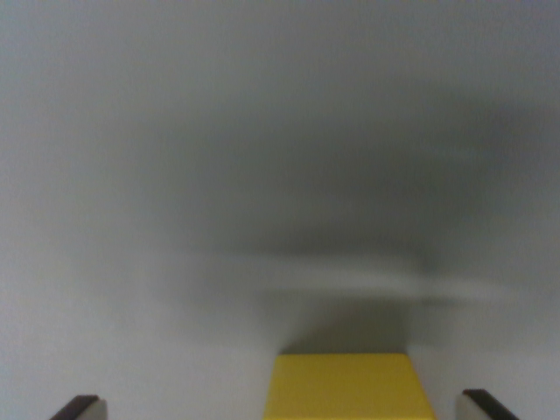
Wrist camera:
**Question:** Which is nearest the camera out of the point at x=71, y=334 and the point at x=471, y=398?
**Answer:** point at x=471, y=398

**Question:** Could you estimate how far the point at x=527, y=313 is from the camera (centimeters)? No need to be exact. Leave out the unit.
**Answer:** 17

**Question:** How far into the scene is the point at x=450, y=400, counting from the camera (centimeters)? No need to be exact. Leave out the unit.
**Answer:** 18

